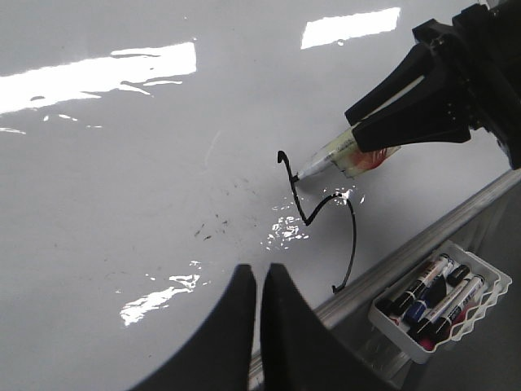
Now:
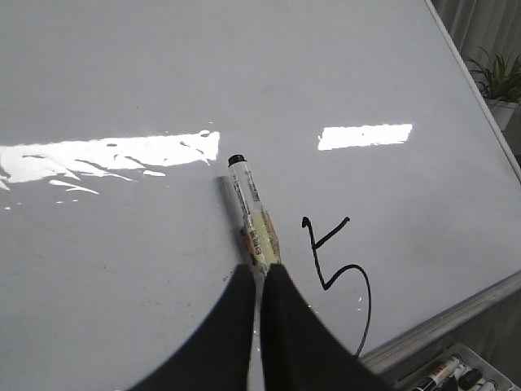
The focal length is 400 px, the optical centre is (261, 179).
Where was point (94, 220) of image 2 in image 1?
[32, 193]
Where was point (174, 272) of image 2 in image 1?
[138, 236]
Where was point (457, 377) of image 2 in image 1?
[445, 275]
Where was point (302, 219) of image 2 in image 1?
[277, 154]
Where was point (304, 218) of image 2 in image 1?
[280, 152]
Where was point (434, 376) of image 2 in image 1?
[423, 278]
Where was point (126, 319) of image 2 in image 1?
[91, 295]
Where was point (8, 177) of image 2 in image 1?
out of view
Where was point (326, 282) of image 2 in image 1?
[307, 217]
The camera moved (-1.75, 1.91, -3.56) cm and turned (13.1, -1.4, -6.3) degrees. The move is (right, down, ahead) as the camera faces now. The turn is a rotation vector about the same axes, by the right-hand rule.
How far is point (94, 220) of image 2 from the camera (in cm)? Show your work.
In image 1: (32, 193)
Lens distortion: small
With the camera's turn undone = (32, 193) rotated by (-13.1, 1.4, 6.3) degrees = (34, 260)
Shift in x = 34 - 94 = -60 px
Pixels from centre = 34 - 261 = -227 px
Depth = (focal length * move right - pixels from centre * move ahead) / shift = (400 * (-1.75) - (-227) * (-3.56)) / (-60) = (-700 - 808.12) / (-60) = -1508.12 / (-60) = 25.1 cm
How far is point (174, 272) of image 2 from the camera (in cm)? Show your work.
In image 1: (138, 236)
Lens distortion: small
With the camera's turn undone = (138, 236) rotated by (-13.1, 1.4, 6.3) degrees = (131, 319)
Shift in y = 319 - 272 = 47 px
Pixels from centre = 319 - 179 = 140 px
Depth = (focal length * move down - pixels from centre * move ahead) / shift = (400 * 1.91 - 140 * (-3.56)) / 47 = (764 - (-498.4)) / 47 = 1262.4 / 47 = 26.9 cm
